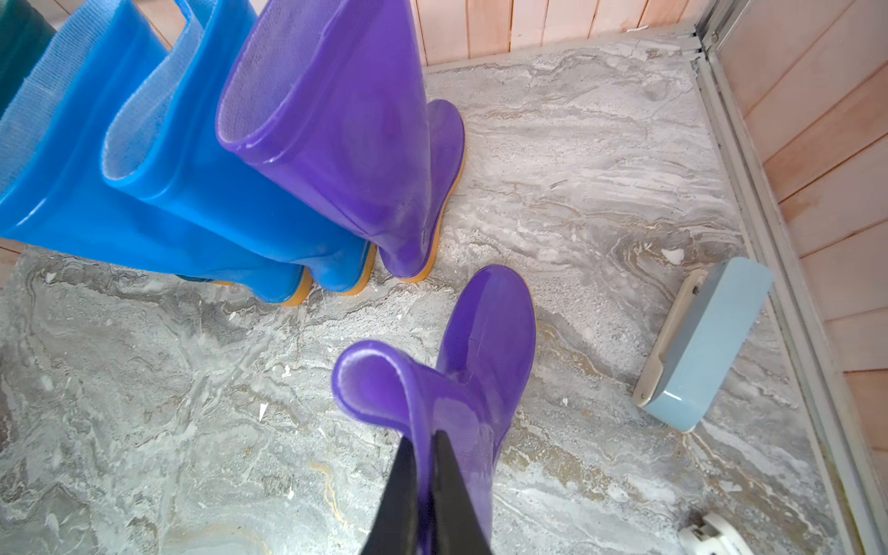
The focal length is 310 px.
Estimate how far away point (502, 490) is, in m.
0.31
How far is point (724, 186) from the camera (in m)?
0.35
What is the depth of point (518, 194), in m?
0.40
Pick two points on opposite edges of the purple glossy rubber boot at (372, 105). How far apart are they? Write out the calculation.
Real size: about 13.0 cm
Endpoints: (302, 199), (417, 47)
Size in pixels = sqrt((417 - 302)^2 + (199 - 47)^2) = 191 px
